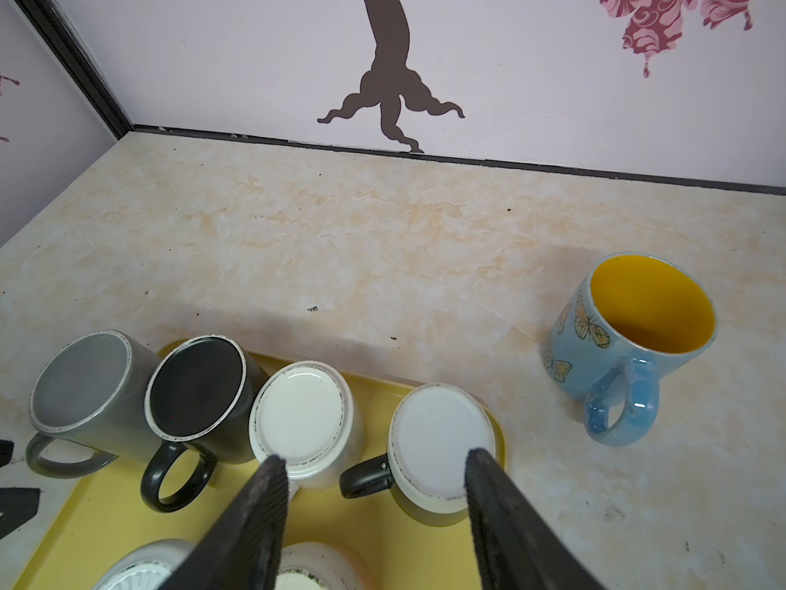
Operator: In the camera view, does sliding the blue butterfly mug @ <581, 333> toward the white mug @ <298, 414> mean moving it right or left?
[a] left
[b] right
Robot: a
Operator: Of the two upright gridlines in a rule-of-thirds overlay, which one, right or left, is more distant from the yellow tray @ <85, 527>?
[a] left
[b] right
Robot: b
Operator: If someone meant to list the blue butterfly mug @ <581, 333> and the black mug @ <195, 389> from left to right but mistakenly went right to left, which would they name first, the blue butterfly mug @ <581, 333> or the black mug @ <195, 389>?
[a] the black mug
[b] the blue butterfly mug
Robot: b
Operator: From the wrist camera's view, which side of the white mug @ <298, 414> faces toward the gripper: left or right?
[a] left
[b] right
Robot: b
Operator: Assuming grippers parked at each side edge of the image and the closer one picks things up, will the left gripper pick up the black mug @ <195, 389>?
[a] no
[b] yes
Robot: b
